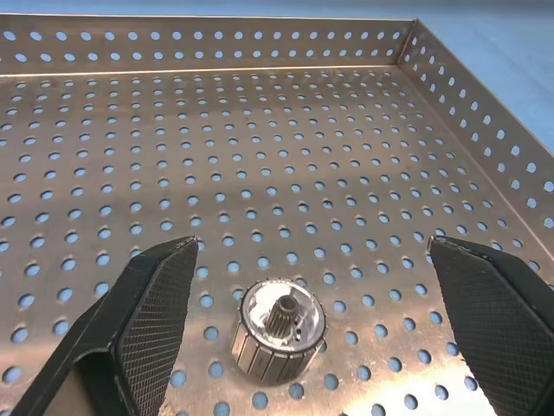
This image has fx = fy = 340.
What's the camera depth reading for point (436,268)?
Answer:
3.9 inches
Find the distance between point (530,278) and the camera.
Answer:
2.8 inches
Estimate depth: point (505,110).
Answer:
9.2 inches
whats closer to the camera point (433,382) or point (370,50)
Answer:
point (433,382)
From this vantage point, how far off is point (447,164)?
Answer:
10.1 inches
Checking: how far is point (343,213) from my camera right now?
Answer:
8.4 inches
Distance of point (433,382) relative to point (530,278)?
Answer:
4.3 inches
